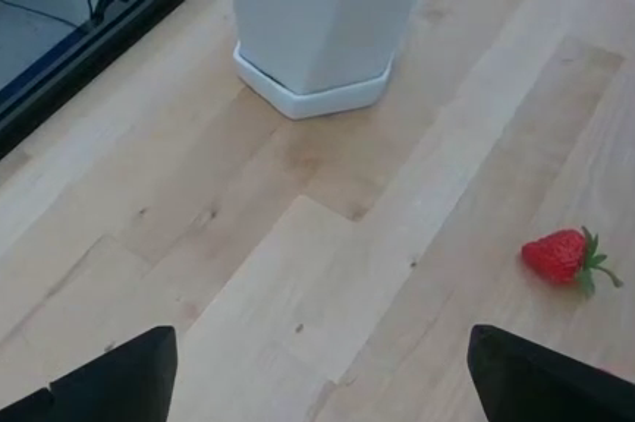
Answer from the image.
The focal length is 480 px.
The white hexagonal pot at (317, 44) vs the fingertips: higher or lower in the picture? higher
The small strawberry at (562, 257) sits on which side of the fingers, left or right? right
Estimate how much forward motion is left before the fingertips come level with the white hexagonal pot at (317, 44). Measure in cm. 24 centimetres
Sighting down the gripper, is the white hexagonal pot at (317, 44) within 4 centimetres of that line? no
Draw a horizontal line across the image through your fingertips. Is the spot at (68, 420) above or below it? below
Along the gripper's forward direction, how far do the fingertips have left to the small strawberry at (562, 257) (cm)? 17 centimetres
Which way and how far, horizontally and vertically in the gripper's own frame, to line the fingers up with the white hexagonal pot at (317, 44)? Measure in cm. right: 1 centimetre / up: 9 centimetres
